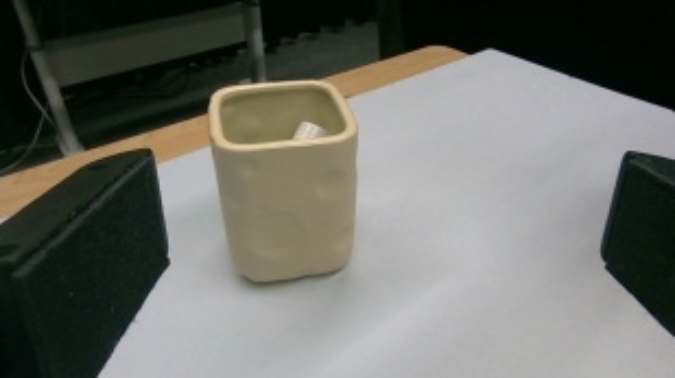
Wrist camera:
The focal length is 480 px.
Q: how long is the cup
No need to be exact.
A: approximately 5 inches
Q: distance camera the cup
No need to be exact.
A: approximately 11 inches
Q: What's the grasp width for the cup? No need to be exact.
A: approximately 3 inches
